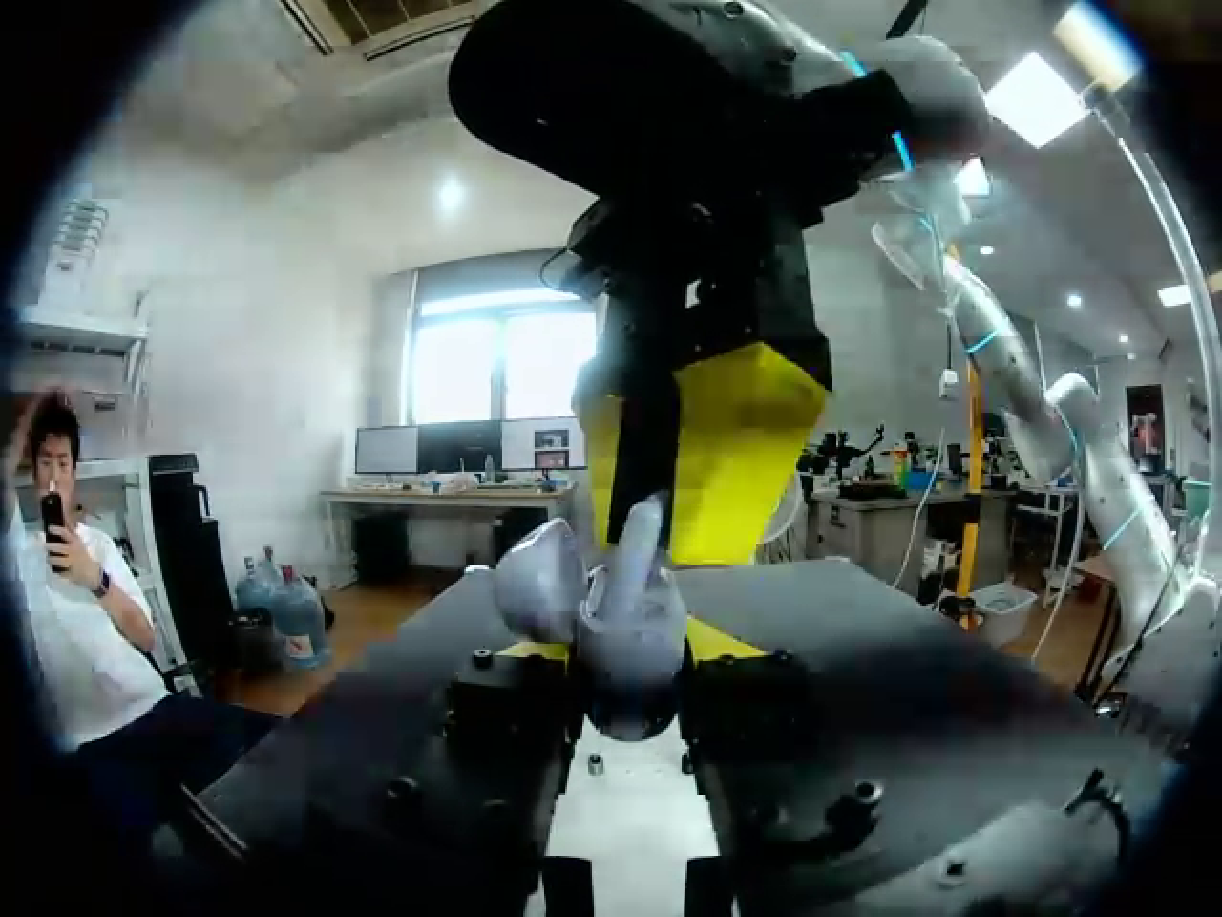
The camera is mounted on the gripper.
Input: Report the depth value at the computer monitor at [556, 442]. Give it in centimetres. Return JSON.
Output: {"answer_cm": 256.1}
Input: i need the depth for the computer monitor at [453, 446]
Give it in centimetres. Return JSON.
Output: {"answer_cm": 255.7}
